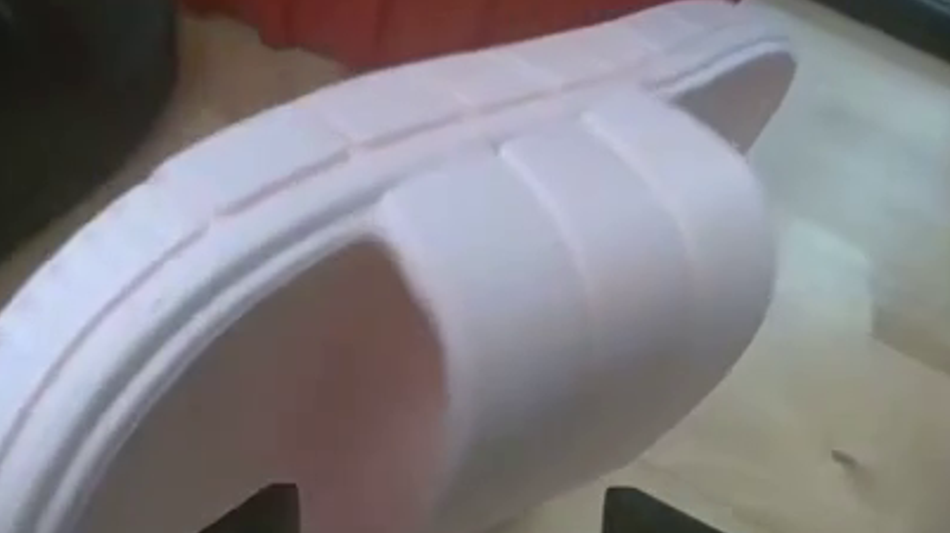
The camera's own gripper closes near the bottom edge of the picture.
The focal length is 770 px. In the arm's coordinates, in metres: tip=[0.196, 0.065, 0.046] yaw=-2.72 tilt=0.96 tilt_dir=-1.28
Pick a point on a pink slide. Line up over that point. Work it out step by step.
Pink slide: pixel (420, 292)
Spot straight below the gripper: (456, 525)
Gap right in the image ≈ -0.012 m
Gap up in the image ≈ 0.019 m
Image right, in the arm's axes = (cos(yaw), sin(yaw)) = (cos(-2.72), sin(-2.72)) = (-0.912, -0.409)
Image up, in the arm's axes = (-sin(yaw), cos(yaw)) = (0.409, -0.912)
Move = gap right · image right + gap up · image up = -0.012 · (-0.912, -0.409) + 0.019 · (0.409, -0.912) = (0.019, -0.012) m
New position = tip + move = (0.196, 0.065) + (0.019, -0.012) = (0.215, 0.053) m
Length of the move = √(0.019² + (-0.012)²) = 0.022 m
Already lined up (within 0.02 m)? 0.022 ≥ 0.02, so no
